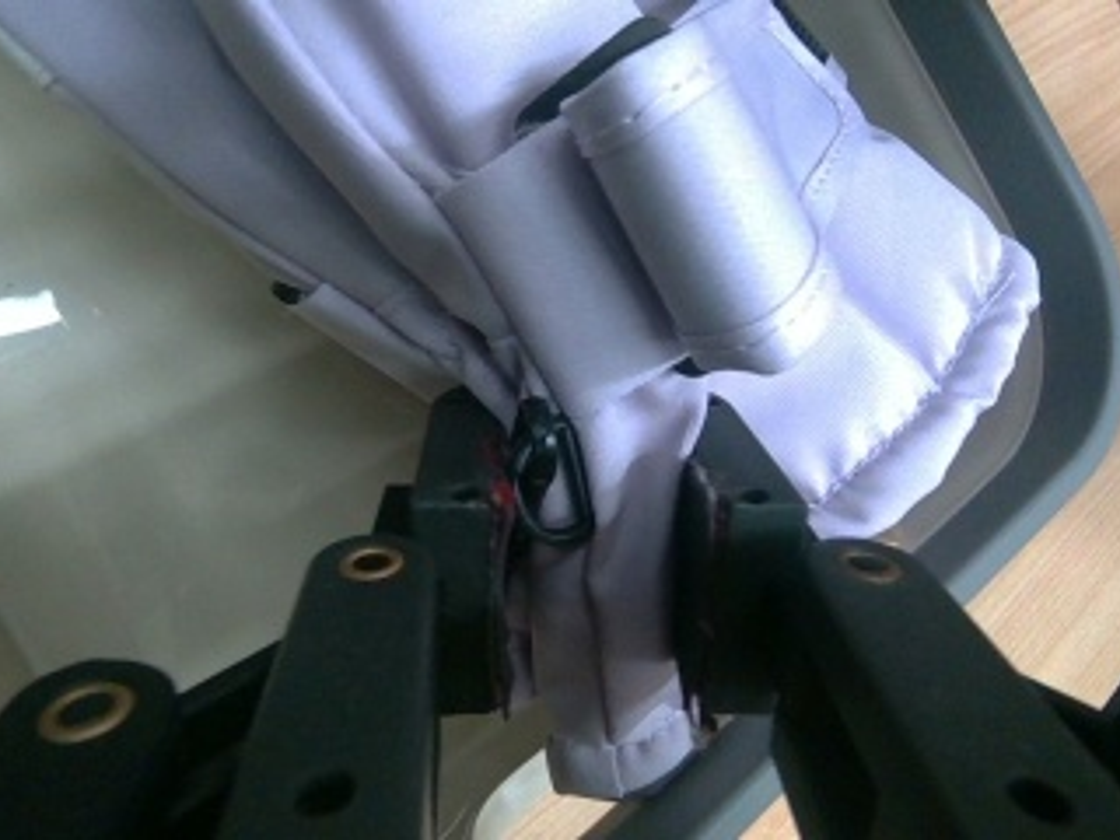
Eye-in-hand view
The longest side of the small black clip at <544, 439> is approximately 1.6 cm.
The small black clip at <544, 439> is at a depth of 8.4 cm.
